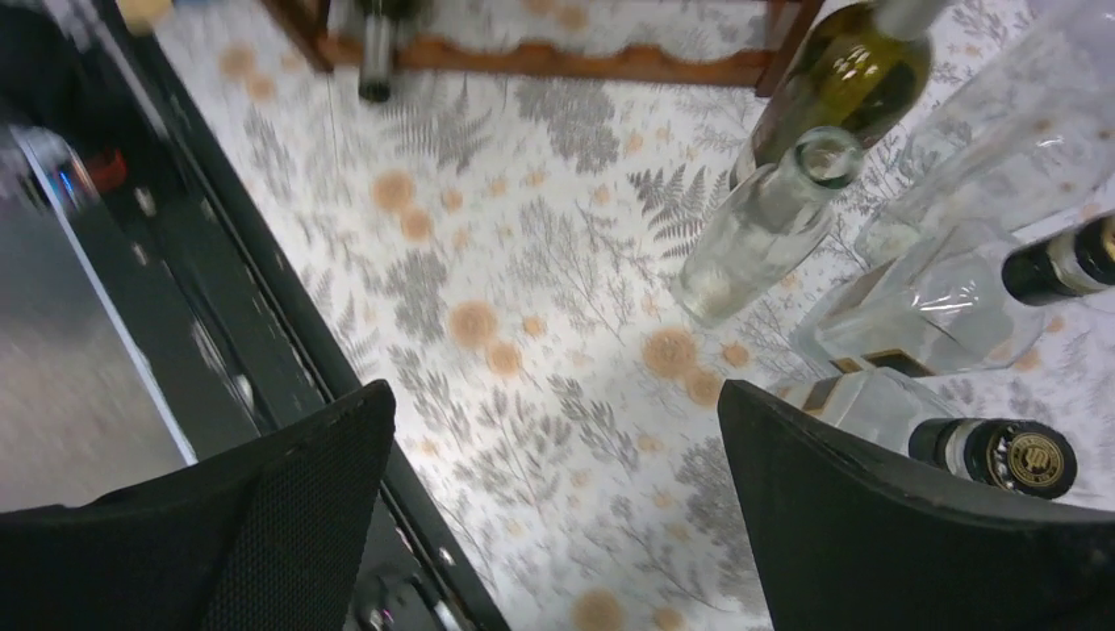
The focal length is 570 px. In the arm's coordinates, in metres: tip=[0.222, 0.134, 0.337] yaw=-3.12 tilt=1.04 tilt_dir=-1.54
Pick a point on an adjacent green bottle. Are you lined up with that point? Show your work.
Adjacent green bottle: at (854, 84)
Where the gripper would land, going straight down: (576, 409)
Gap right in the picture ≈ 0.158 m
Gap up in the picture ≈ 0.172 m
Picture right, in the arm's axes = (cos(yaw), sin(yaw)) = (cos(-3.12), sin(-3.12)) = (-1.000, -0.022)
Picture up, in the arm's axes = (-sin(yaw), cos(yaw)) = (0.022, -1.000)
Move = gap right × picture right + gap up × picture up = 0.158 × (-1.000, -0.022) + 0.172 × (0.022, -1.000) = (-0.154, -0.175) m
Target = tip + move = (0.222, 0.134) + (-0.154, -0.175) = (0.068, -0.041) m
Length of the move = √((-0.154)² + (-0.175)²) = 0.233 m
Lined up (within 0.02 m)? 0.233 ≥ 0.02, so no
